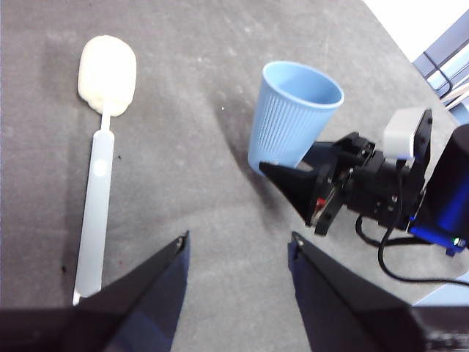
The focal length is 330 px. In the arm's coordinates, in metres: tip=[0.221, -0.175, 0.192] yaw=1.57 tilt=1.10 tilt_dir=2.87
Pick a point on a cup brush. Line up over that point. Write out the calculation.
Cup brush: at (97, 191)
Where the gripper would land: (133, 343)
Offset right in the picture ≈ -0.057 m
Offset up in the picture ≈ 0.111 m
Picture right, in the arm's axes = (cos(yaw), sin(yaw)) = (cos(1.57), sin(1.57)) = (0.001, 1.000)
Picture up, in the arm's axes = (-sin(yaw), cos(yaw)) = (-1.000, 0.001)
Move = offset right * picture right + offset up * picture up = -0.057 * (0.001, 1.000) + 0.111 * (-1.000, 0.001) = (-0.111, -0.057) m
New position = tip + move = (0.221, -0.175) + (-0.111, -0.057) = (0.110, -0.232) m
Length of the move = sqrt((-0.111)^2 + (-0.057)^2) = 0.125 m
Lined up already (within 0.02 m)? 0.125 >= 0.02, so no
